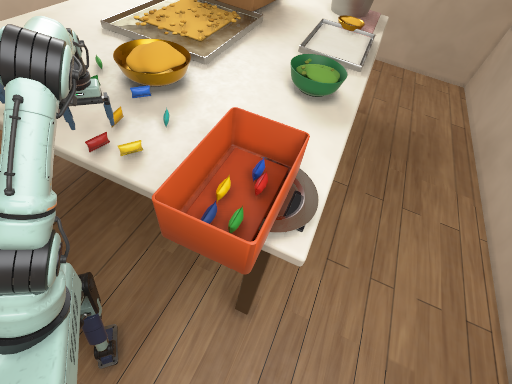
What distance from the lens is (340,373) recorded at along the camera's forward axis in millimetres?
1260

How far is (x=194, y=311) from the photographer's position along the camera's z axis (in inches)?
52.78

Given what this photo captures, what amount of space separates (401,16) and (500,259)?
271.1 cm

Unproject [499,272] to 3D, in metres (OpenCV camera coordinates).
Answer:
(1.432, 0.473, 1.657)

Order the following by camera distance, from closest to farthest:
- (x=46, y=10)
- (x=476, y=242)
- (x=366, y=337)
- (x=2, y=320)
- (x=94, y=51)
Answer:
(x=2, y=320) < (x=94, y=51) < (x=366, y=337) < (x=46, y=10) < (x=476, y=242)

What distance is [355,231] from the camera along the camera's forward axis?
69.62 inches

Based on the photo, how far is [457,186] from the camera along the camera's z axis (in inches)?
85.56

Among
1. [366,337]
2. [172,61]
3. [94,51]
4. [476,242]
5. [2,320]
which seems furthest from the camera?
[476,242]

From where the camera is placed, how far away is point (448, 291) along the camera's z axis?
1592 mm

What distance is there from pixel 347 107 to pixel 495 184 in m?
1.547

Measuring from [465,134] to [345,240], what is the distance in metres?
1.912

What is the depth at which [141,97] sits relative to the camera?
1.106 metres

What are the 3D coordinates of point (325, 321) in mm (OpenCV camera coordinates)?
(344, 641, 1394)

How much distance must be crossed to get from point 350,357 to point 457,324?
645 millimetres

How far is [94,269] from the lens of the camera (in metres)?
1.401

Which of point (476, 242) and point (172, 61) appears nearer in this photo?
point (172, 61)

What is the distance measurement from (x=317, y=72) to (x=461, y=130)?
7.389 ft

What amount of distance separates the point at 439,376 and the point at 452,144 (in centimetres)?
198.9

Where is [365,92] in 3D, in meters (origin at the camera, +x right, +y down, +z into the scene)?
(1.131, -1.027, 2.910)

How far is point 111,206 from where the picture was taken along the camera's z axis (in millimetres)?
1642

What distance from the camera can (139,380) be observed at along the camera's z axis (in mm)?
1145

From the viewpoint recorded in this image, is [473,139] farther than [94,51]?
Yes

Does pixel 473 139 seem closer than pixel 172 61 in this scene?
No
